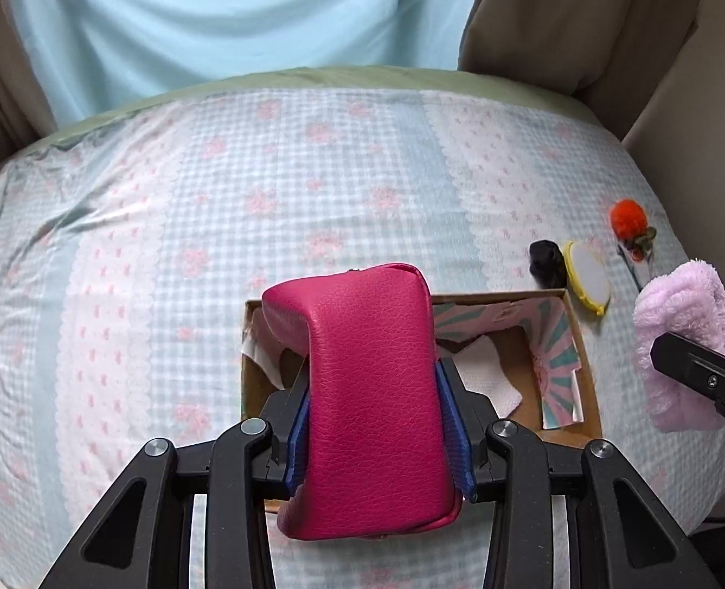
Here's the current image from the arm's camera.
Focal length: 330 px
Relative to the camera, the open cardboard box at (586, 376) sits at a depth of 10.8in.
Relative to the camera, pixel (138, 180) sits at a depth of 17.4in.
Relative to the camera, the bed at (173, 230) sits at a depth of 16.1in.
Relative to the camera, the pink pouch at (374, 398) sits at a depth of 3.7in.
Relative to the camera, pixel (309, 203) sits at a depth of 17.3in.
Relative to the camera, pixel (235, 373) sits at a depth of 13.6in.
